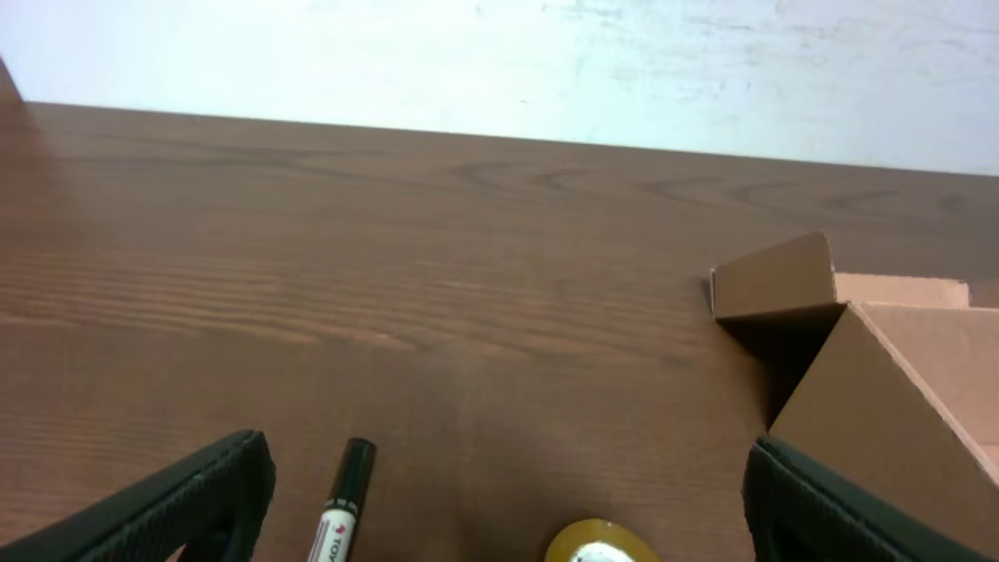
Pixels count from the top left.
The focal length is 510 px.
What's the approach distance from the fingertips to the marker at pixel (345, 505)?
About 0.091 m
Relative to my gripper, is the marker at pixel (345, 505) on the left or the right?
Left
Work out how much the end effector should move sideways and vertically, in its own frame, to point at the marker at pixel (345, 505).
Left 0.072 m, then down 0.121 m
